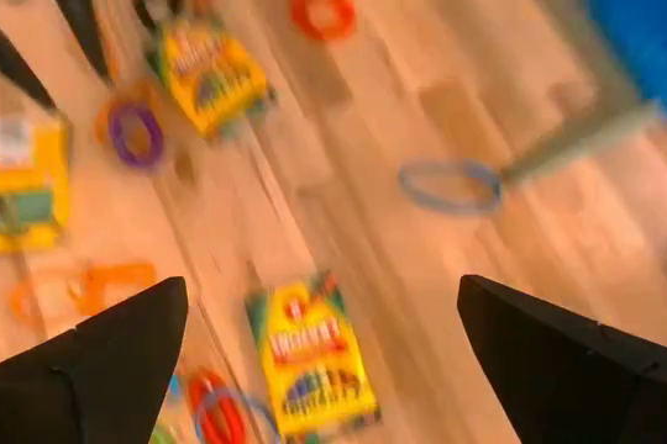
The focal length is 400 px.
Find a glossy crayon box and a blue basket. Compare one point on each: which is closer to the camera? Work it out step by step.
Glossy crayon box: at (323, 396), depth ≈ 27.3 cm
Blue basket: at (637, 24), depth ≈ 31.1 cm
Depths: 27.3 < 31.1
Closer: glossy crayon box
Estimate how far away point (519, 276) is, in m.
0.287
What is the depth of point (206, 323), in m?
0.306
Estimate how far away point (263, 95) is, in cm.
33.6
